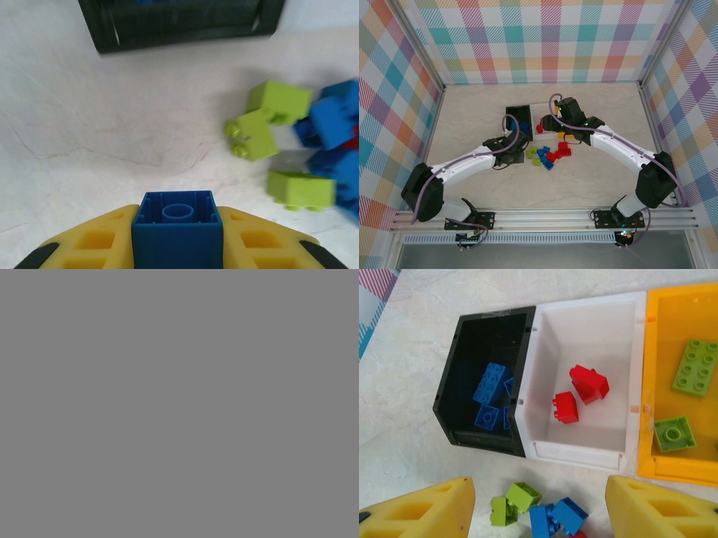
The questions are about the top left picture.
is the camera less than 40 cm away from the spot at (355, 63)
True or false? True.
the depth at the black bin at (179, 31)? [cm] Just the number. 14.0
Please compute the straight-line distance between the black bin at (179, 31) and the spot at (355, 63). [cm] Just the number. 15.2
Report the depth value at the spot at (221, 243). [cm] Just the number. 6.6
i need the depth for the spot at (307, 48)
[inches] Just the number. 7.0
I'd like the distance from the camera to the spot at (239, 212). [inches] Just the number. 3.2
